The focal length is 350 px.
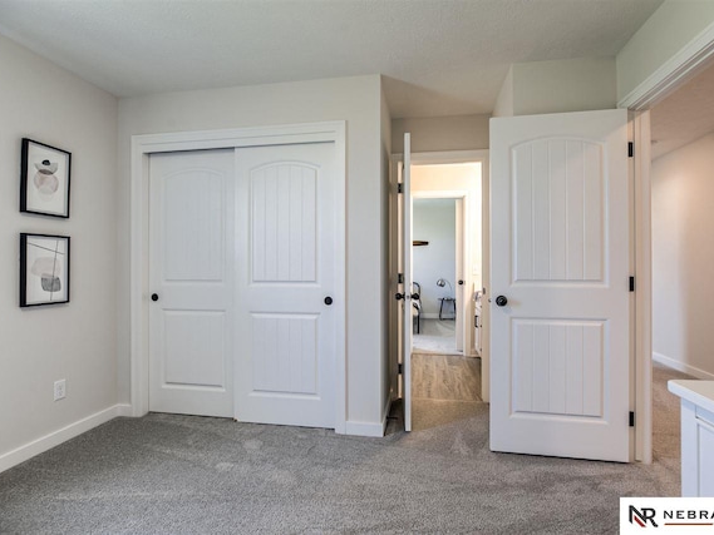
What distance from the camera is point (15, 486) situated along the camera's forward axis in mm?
1761

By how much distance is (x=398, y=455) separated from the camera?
6.63 feet

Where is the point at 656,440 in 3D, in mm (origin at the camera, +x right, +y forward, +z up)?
(1878, 2154, -1085)

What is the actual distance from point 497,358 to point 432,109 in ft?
6.50

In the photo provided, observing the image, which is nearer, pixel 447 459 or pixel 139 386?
pixel 447 459

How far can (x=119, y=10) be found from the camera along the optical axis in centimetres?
172

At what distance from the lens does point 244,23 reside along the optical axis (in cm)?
180

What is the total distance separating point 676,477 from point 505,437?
32.5 inches

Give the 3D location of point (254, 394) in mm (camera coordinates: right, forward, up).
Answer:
(-726, 2481, -897)

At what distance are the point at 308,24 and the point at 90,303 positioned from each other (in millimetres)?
2259

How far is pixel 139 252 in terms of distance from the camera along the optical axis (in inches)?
102

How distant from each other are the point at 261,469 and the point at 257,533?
1.55 feet

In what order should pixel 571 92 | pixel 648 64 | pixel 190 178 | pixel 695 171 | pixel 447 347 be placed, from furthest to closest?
pixel 447 347 → pixel 695 171 → pixel 190 178 → pixel 571 92 → pixel 648 64

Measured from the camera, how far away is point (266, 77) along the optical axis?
2311 mm

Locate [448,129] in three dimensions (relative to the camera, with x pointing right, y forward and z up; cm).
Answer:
(77, 293, 116)

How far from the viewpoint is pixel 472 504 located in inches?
62.4

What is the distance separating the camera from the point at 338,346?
232 centimetres

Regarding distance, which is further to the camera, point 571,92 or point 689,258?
point 689,258

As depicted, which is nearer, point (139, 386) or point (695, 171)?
point (139, 386)

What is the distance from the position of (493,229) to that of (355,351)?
1155 mm

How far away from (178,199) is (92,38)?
40.4 inches

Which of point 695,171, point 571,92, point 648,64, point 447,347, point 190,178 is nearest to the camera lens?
point 648,64

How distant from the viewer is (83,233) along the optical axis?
2363 mm
